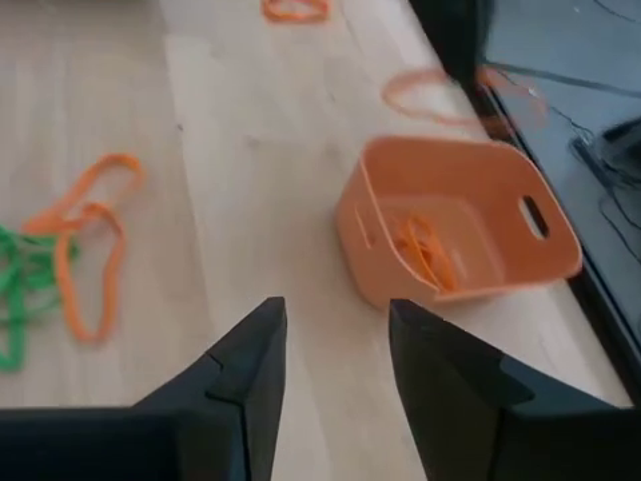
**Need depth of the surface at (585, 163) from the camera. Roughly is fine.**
224 centimeters

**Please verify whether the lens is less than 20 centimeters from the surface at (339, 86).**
nope

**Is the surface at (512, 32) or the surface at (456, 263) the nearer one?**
the surface at (456, 263)

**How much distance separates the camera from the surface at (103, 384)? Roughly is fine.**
19 centimeters

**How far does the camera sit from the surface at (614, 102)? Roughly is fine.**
265 centimeters

